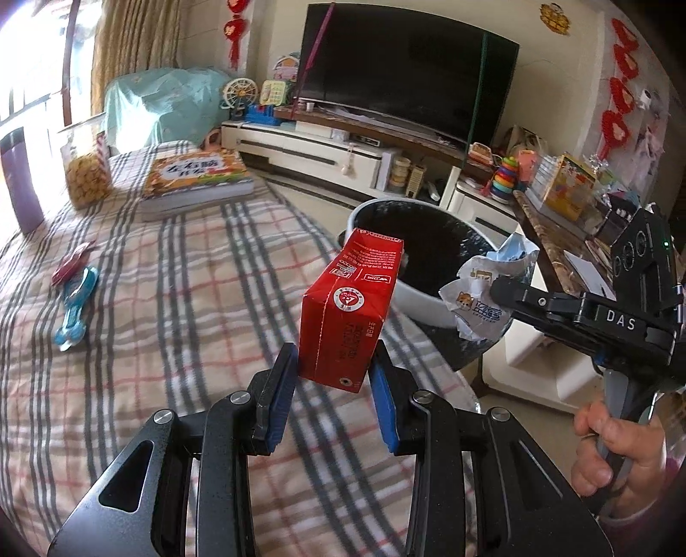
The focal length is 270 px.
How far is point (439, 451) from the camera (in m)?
0.053
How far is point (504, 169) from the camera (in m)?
0.989
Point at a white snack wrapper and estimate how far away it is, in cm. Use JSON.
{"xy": [479, 318], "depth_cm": 16.2}
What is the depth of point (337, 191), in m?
1.464
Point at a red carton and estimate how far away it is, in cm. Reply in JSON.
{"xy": [346, 304], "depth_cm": 9.4}
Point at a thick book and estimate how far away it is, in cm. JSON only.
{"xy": [196, 181], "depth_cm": 31.4}
